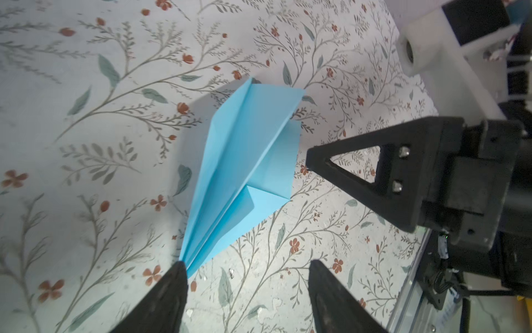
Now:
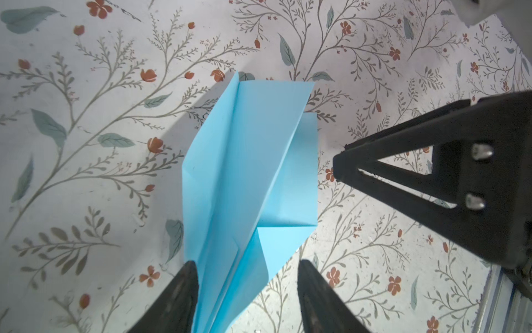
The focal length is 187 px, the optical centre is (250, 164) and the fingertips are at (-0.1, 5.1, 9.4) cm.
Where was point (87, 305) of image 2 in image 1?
[105, 210]
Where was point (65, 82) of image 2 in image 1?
[127, 43]
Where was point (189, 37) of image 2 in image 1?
[222, 43]
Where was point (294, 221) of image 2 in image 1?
[273, 191]
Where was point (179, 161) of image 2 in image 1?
[198, 125]
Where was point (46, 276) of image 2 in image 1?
[80, 178]
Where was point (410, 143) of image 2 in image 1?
[362, 143]
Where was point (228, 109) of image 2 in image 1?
[241, 99]
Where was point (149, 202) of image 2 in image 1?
[169, 147]
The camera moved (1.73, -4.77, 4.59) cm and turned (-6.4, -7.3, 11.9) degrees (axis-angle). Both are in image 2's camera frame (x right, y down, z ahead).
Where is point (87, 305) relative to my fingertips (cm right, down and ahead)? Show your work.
Match in image 1: (105, 210)
Lens distortion: small
Corrected for the turn = (105, 210) rotated by (6.4, 7.3, -11.9) degrees = (152, 209)
Disparity in y = 209 - 305 = -96 px
Pixels from centre = 209 - 164 = 45 px
Depth = (focal length * move down - pixels from centre * move ahead) / disparity = (187 * (-4.77) - 45 * 4.59) / (-96) = (-891.99 - 206.55) / (-96) = -1098.54 / (-96) = 11.4 cm
Right of the camera ~ -10.0 cm
Down from the camera ~ 8.1 cm
From the fingertips = (right, down, depth) - fingertips = (-10.0, 8.1, 11.4) - (-0.1, 5.1, 9.4) = (-9.9, 3.0, 2.0) cm
Is that point where the fingertips would close? no
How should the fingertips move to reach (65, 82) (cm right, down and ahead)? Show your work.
Match in image 1: (127, 43)
Lens distortion: small
Corrected for the turn = (127, 43) rotated by (6.4, 7.3, -11.9) degrees = (128, 49)
Disparity in x = 128 - 65 = 63 px
Pixels from centre = 128 - 250 = -122 px
Depth = (focal length * move right - pixels from centre * move ahead) / disparity = (187 * 1.73 - (-122) * 4.59) / 63 = (323.51 - (-559.98)) / 63 = 883.49 / 63 = 14.0 cm
Right of the camera ~ -14.0 cm
Down from the camera ~ -5.9 cm
From the fingertips = (right, down, depth) - fingertips = (-14.0, -5.9, 14.0) - (-0.1, 5.1, 9.4) = (-13.9, -11.0, 4.6) cm
Is that point where the fingertips would close? no
